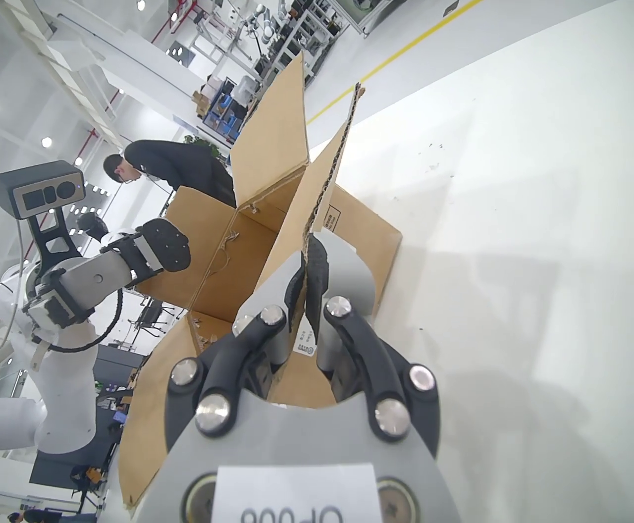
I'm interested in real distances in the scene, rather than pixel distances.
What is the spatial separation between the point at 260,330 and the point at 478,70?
450mm

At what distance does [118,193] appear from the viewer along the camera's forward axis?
5.710 meters

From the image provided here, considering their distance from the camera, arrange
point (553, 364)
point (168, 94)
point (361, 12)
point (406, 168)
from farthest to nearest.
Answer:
1. point (168, 94)
2. point (361, 12)
3. point (406, 168)
4. point (553, 364)

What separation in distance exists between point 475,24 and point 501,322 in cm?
200.0

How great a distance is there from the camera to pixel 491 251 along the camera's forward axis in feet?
0.698

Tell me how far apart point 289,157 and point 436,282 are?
214 millimetres

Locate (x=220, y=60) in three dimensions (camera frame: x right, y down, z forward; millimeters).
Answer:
(-1991, -4381, 5121)

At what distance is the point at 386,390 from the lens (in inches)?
2.36

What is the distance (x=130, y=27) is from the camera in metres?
4.213

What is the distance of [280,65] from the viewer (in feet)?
13.862

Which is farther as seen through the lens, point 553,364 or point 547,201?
point 547,201

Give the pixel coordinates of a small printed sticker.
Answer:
(304,342)

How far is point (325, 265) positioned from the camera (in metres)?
0.099

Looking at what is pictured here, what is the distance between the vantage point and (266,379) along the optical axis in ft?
0.271

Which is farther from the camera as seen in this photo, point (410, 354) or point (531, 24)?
point (531, 24)

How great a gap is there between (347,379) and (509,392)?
171 millimetres

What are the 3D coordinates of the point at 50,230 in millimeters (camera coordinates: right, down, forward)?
(-273, -26, 236)

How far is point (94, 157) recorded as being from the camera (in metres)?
5.731
